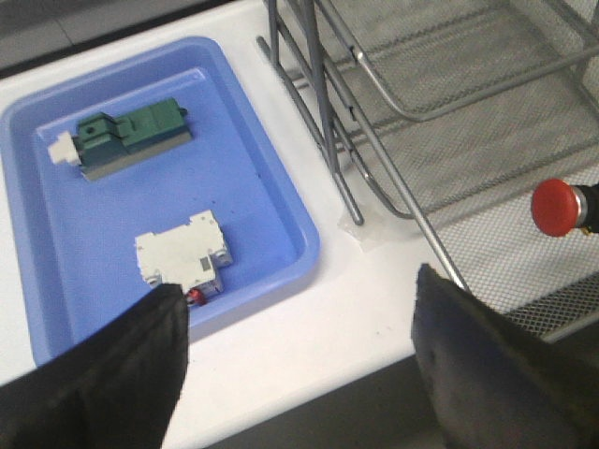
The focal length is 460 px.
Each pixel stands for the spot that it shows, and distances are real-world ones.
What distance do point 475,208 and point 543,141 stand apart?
0.10 meters

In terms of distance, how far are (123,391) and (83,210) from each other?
443 mm

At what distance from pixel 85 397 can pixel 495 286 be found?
1.316 feet

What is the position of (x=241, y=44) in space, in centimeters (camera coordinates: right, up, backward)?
(-7.5, 20.0, -57.8)

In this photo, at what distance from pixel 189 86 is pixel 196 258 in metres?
0.24

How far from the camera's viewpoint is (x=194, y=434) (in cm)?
37.0

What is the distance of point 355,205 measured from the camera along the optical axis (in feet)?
1.46

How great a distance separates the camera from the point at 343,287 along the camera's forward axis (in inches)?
16.53

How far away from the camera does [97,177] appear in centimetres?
48.9

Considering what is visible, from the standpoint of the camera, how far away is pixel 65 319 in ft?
1.36

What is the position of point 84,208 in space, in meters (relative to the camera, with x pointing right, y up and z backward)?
(-0.223, -0.004, -0.477)

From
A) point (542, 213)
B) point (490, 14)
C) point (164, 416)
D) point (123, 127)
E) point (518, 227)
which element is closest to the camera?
point (164, 416)

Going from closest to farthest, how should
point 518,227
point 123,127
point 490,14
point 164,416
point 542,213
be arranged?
point 164,416
point 542,213
point 518,227
point 123,127
point 490,14

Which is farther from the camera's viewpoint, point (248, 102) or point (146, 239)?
point (248, 102)

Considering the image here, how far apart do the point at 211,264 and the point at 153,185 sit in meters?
0.14

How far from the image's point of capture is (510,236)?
0.43 meters

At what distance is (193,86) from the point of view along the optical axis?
54.5cm

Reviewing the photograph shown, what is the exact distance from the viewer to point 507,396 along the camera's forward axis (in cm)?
7.5

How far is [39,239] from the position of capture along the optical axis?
0.45 m

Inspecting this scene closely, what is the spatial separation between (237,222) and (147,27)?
31.9cm

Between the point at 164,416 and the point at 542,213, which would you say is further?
the point at 542,213

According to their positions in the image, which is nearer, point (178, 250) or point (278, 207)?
point (178, 250)

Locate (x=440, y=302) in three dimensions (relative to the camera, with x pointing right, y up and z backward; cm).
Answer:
(3.1, -2.2, -10.1)
